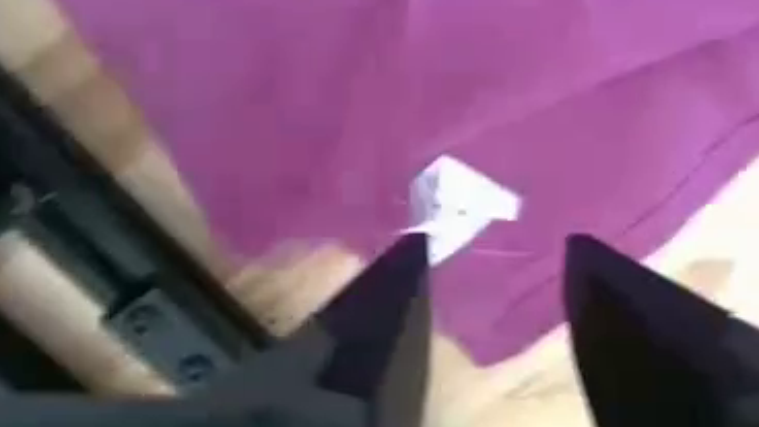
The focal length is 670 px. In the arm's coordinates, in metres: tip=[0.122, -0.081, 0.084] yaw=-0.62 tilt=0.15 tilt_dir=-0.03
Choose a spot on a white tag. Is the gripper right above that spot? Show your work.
White tag: at (458, 196)
Going straight down, the gripper lands at: (443, 138)
Offset right in the picture ~ 0.004 m
Offset up in the picture ~ -0.018 m
Picture right, in the arm's axes = (cos(yaw), sin(yaw)) = (cos(-0.62), sin(-0.62)) = (0.814, -0.581)
Picture up, in the arm's axes = (-sin(yaw), cos(yaw)) = (0.581, 0.814)
Move = offset right * picture right + offset up * picture up = 0.004 * (0.814, -0.581) + (-0.018) * (0.581, 0.814) = (-0.007, -0.017) m
Goal = tip + move = (0.122, -0.081) + (-0.007, -0.017) = (0.115, -0.098) m
Distance to move = sqrt((-0.007)**2 + (-0.017)**2) = 0.018 m
Lined up (within 0.02 m)? 0.018 < 0.02, so yes
